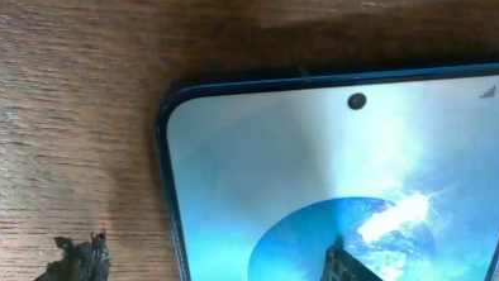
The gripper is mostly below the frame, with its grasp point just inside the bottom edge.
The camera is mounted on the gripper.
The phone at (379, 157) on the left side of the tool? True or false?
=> False.
